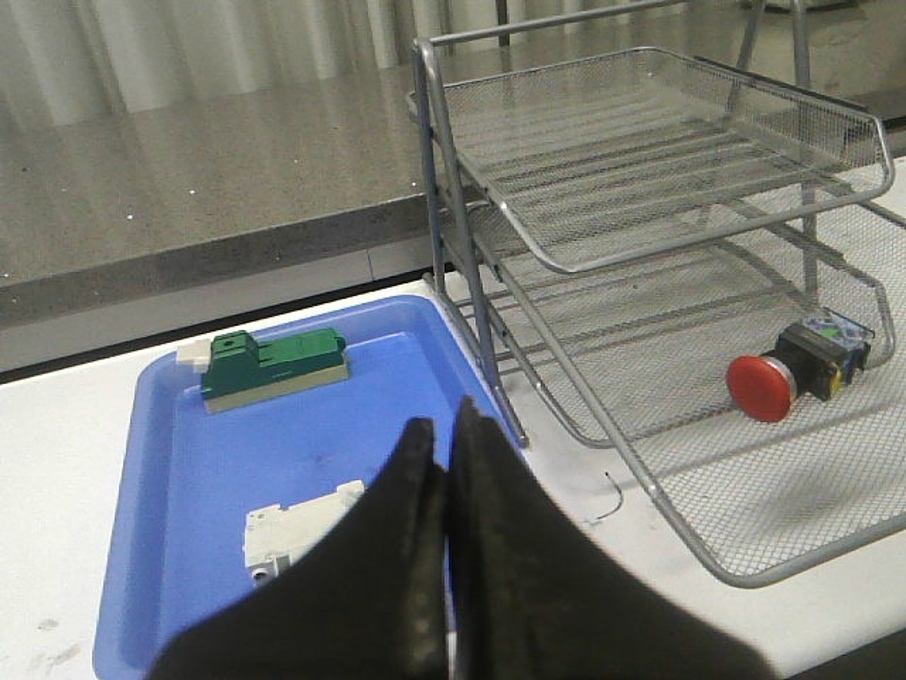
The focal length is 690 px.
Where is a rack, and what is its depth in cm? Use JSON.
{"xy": [661, 187], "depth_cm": 48.8}
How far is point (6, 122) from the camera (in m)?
1.139
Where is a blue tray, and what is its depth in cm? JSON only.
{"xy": [200, 468], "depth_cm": 52.5}
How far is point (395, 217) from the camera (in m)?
0.707
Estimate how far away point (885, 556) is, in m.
0.388
